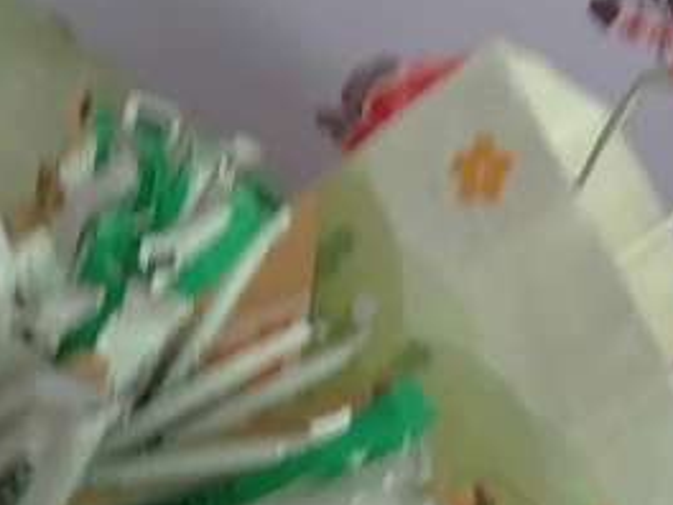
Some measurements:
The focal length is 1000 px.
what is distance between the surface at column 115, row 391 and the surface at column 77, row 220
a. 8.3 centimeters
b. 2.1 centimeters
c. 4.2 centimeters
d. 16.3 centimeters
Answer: c
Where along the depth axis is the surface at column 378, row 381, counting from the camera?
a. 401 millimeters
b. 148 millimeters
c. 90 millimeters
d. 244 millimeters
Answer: a
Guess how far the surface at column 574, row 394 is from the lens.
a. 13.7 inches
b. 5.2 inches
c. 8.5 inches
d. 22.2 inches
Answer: a
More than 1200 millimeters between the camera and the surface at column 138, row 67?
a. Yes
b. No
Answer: b
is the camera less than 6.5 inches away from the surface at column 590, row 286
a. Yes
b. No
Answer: b
